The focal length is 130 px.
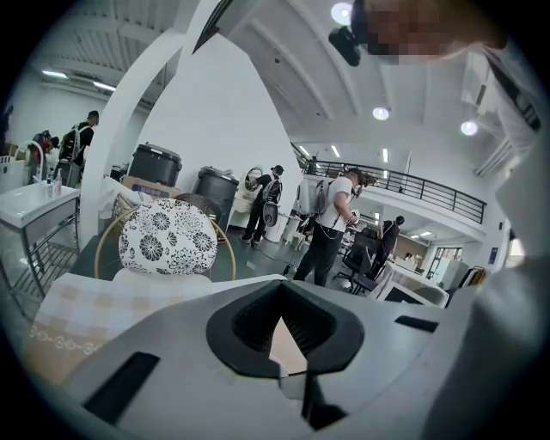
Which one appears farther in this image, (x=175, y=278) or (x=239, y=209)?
(x=239, y=209)

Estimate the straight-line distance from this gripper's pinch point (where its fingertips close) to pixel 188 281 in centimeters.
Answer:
51.6

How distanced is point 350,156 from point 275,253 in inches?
227.96

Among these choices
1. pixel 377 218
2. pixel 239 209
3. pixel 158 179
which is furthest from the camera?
pixel 377 218

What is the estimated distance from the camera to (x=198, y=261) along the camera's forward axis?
476 mm

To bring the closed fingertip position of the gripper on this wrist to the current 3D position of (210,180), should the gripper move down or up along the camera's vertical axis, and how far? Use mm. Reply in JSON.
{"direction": "up", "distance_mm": 530}

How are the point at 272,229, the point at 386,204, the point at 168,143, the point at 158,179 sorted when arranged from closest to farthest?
1. the point at 158,179
2. the point at 168,143
3. the point at 272,229
4. the point at 386,204

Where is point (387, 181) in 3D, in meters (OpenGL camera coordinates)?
(4.049, 1.343, -3.831)

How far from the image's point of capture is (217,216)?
1.411 metres

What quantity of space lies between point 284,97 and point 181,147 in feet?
17.076

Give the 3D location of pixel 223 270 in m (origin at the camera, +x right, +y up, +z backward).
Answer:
(-0.577, -0.569, -1.300)

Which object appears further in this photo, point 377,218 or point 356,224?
point 377,218

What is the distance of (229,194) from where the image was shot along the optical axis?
1687 mm

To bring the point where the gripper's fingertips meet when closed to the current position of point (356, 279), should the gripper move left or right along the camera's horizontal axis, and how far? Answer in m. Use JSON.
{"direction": "right", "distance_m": 1.305}

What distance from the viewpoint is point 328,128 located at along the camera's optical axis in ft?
16.368

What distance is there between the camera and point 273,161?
2852 millimetres

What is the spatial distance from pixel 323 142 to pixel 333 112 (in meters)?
1.424

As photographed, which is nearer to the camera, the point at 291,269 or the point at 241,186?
the point at 291,269

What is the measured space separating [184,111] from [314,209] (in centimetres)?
228.3

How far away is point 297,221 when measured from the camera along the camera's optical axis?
3.476m

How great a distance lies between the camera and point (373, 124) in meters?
3.785

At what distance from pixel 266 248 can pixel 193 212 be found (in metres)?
2.022

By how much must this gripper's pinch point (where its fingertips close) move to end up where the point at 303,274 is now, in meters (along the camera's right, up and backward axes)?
(0.317, -0.629, -1.366)

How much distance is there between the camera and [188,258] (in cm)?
44.7

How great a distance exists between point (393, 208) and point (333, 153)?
375.5 cm

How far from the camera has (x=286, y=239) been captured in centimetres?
337.5

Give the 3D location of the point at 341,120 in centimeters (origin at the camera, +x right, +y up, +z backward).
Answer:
(280.4, 423.7, -449.8)
